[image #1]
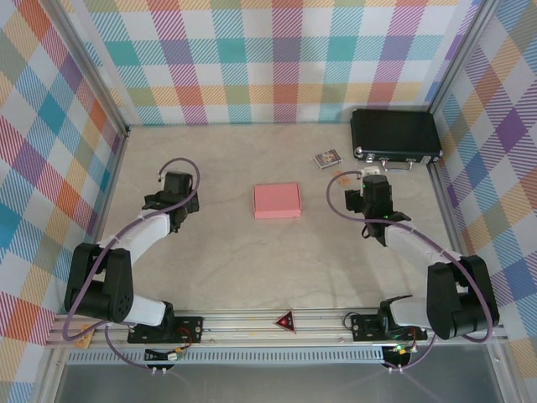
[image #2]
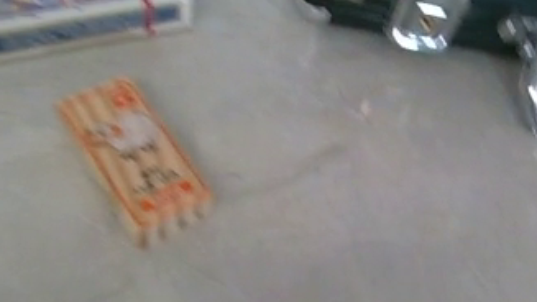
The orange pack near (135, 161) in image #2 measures 2.9 centimetres across.
